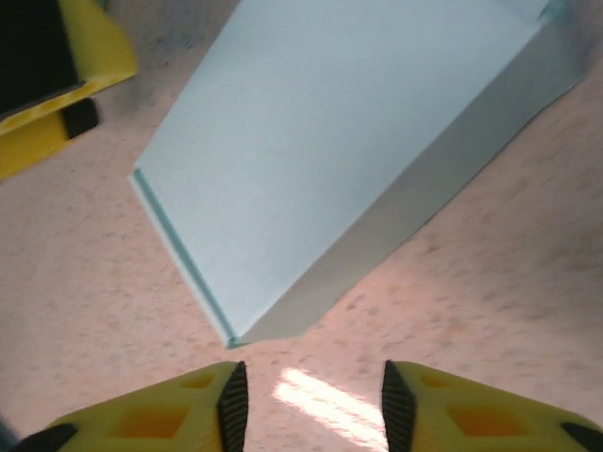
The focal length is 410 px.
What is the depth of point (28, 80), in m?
0.121
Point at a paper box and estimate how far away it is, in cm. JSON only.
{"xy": [350, 99], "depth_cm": 13.0}
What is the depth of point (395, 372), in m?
0.081
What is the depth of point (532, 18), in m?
0.103
